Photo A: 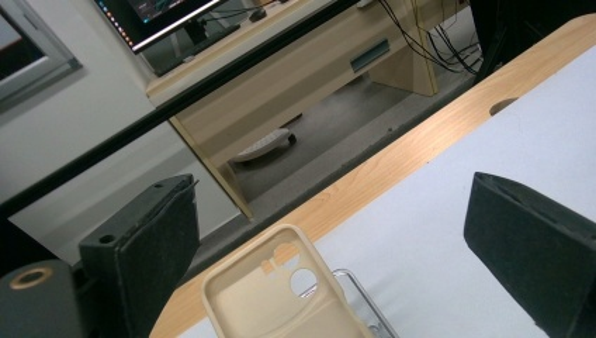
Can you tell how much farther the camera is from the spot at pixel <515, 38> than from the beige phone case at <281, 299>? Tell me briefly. by 1.012 m
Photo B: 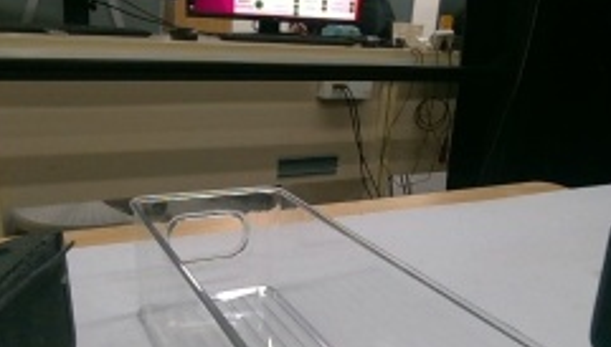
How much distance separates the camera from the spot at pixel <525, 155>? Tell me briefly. That's 1.653 m.
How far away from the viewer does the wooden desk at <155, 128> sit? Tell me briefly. The depth is 1.497 m.
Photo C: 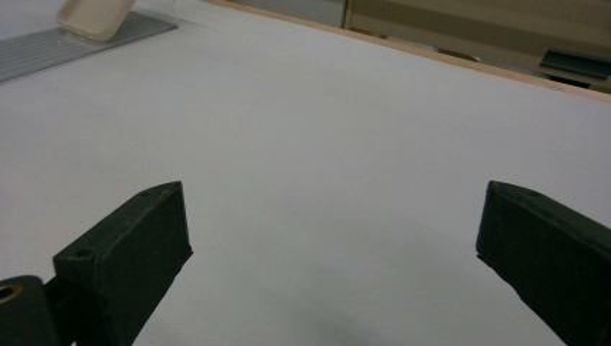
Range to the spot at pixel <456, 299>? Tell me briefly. It's 0.149 m away.
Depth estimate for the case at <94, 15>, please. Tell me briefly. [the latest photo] 0.345 m or so.
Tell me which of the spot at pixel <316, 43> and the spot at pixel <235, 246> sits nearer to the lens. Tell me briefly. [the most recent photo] The spot at pixel <235, 246> is the nearer one.
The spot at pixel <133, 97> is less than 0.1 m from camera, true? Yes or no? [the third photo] No
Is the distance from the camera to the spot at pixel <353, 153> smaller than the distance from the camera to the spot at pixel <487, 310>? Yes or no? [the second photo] No
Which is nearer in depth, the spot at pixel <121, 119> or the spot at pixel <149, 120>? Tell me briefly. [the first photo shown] The spot at pixel <149, 120>, by the look of it.
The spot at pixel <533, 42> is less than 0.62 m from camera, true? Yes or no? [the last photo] No
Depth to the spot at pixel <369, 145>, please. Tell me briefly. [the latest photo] The spot at pixel <369, 145> sits about 0.238 m away.
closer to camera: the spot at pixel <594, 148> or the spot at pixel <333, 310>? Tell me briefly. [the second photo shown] Should be the spot at pixel <333, 310>.
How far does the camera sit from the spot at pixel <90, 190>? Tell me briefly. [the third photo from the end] 1.204 m from the camera.
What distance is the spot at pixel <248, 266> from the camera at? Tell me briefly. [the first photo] I'd say 0.214 m.
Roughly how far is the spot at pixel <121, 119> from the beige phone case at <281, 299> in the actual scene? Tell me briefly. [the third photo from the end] Approximately 1.171 m.
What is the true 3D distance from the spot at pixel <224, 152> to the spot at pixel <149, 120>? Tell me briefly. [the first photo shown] Approximately 0.502 m.
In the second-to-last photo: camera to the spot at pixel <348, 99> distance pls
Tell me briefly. Somewhere near 1.753 m.
